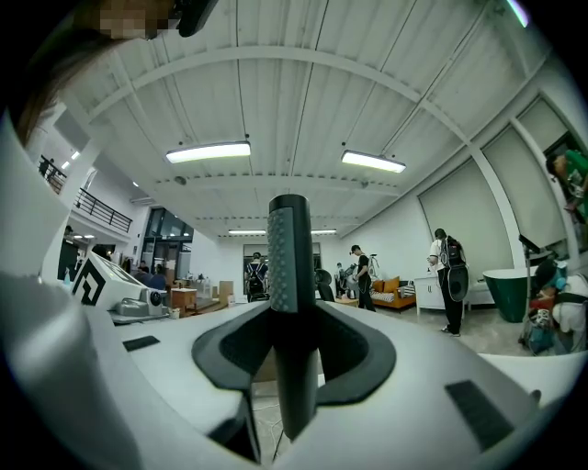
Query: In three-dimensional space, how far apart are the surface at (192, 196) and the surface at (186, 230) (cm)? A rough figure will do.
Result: Close to 340 cm.
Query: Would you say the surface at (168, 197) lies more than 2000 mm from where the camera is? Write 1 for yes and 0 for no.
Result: 1
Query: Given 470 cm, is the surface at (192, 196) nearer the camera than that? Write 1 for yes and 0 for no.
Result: 1
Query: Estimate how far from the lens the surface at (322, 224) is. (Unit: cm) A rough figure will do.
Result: It's about 479 cm away.
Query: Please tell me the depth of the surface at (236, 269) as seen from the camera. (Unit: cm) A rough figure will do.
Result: Somewhere near 501 cm.
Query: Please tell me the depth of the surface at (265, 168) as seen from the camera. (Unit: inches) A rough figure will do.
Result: About 92 in from the camera.
